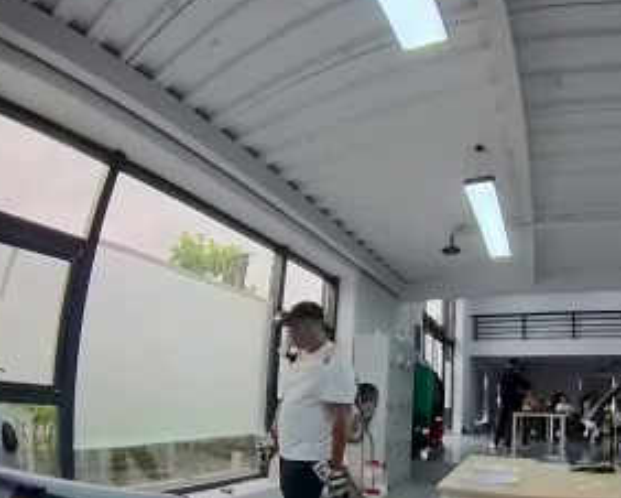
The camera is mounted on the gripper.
- In this photo, does the surface at (256, 170) lie less than 20 feet from the point the shot was taken from? (Y/N)
- Y
- In this image, is the surface at (500, 150) over 10 feet away from the camera? (Y/N)
- N
- Which is farther away in this picture, the surface at (423, 344) or the surface at (252, 316)?
- the surface at (423, 344)
- In this picture, how far from the camera is the surface at (470, 217)?
- about 9.9 feet
